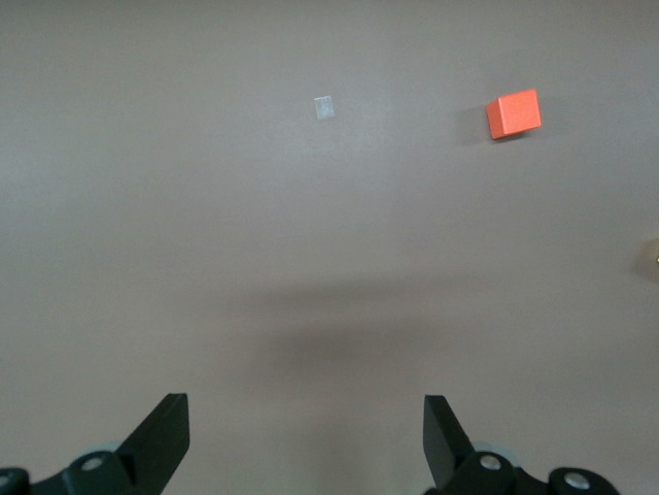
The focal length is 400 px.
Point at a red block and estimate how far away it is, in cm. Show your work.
Location: (513, 113)
Edges: (509, 94), (519, 132)
Apparent size = √((519 - 509)² + (132 - 94)²) = 39 px
Actual size ≈ 5.0 cm
Depth = focal length · actual size / apparent size = 400 · 5.0 / 39 = 51.3 cm
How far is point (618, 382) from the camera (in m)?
0.617
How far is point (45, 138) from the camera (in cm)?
58.7
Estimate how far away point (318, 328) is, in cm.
61.9
